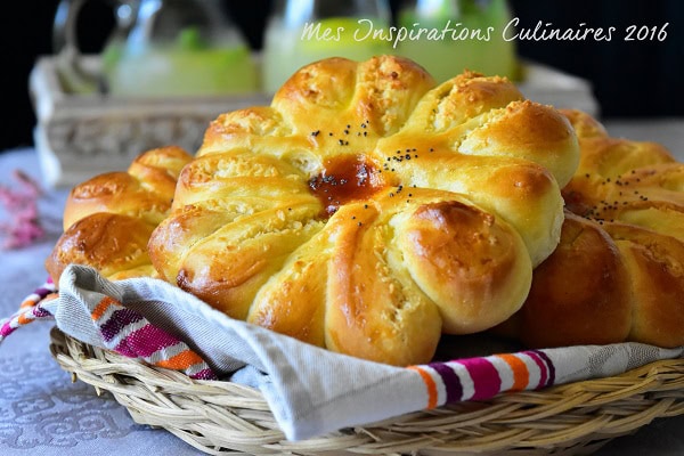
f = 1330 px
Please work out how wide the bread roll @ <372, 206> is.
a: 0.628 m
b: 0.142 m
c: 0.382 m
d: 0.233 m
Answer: b
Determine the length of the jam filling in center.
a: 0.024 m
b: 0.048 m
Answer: a
